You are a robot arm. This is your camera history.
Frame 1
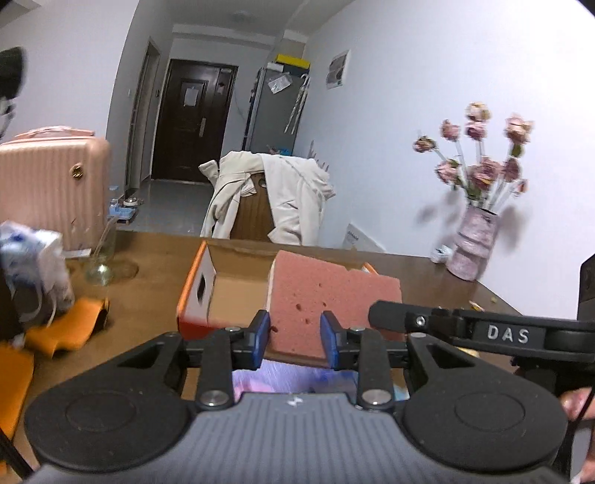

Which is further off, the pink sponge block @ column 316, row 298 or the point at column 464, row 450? pink sponge block @ column 316, row 298
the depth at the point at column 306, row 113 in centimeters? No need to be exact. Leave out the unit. 272
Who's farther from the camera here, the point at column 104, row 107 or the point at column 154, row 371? point at column 104, row 107
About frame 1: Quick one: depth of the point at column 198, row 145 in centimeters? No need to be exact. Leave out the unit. 420
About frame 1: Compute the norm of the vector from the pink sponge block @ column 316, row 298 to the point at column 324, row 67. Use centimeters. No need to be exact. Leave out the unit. 285
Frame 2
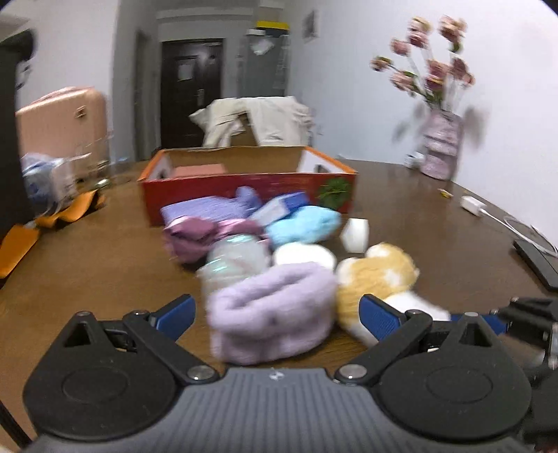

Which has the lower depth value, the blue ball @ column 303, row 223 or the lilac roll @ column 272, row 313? lilac roll
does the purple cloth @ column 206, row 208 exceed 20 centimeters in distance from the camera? yes
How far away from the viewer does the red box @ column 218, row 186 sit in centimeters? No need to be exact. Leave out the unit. 34
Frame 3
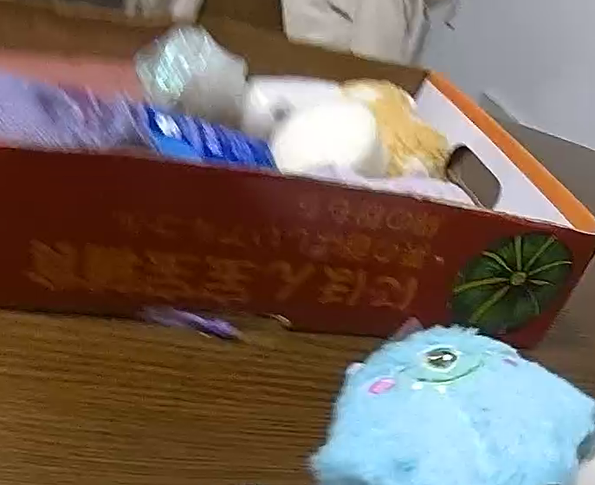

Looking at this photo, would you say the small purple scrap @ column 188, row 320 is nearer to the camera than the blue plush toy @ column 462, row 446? no
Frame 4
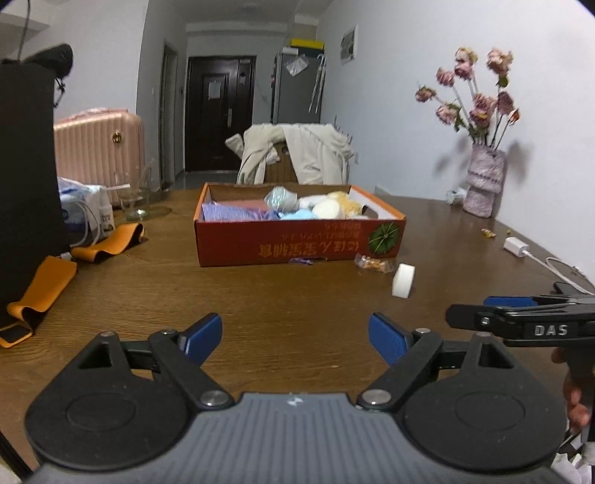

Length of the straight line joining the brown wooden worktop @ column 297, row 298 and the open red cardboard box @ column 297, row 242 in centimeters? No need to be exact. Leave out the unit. 9
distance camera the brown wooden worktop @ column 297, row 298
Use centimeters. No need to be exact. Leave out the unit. 33
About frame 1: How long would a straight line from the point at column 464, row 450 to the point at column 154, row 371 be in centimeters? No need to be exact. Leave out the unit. 8
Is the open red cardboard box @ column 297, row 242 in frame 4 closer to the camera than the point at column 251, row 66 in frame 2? yes
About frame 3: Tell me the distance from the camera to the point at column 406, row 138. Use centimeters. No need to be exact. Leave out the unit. 37
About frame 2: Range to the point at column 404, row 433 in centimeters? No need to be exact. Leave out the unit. 4
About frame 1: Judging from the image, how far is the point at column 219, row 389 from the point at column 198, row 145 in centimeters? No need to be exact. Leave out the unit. 477
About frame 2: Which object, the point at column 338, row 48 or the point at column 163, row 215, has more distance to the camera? point at column 338, row 48
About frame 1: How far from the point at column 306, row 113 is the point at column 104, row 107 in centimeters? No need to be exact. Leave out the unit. 206
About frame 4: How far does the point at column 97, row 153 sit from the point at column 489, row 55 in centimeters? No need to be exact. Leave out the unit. 100
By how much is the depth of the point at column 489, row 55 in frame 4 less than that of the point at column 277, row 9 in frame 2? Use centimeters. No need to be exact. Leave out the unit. 223
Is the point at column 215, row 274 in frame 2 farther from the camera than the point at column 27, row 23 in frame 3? no
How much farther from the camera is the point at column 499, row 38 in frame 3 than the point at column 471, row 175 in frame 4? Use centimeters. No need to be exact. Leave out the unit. 80
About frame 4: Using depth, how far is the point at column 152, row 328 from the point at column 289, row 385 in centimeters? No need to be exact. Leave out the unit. 16
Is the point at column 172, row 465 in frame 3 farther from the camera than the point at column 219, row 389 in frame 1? yes
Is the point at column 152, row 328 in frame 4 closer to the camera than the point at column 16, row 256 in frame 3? no
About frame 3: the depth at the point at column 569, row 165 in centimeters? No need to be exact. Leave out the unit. 64
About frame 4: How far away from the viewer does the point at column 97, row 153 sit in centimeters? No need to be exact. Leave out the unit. 49
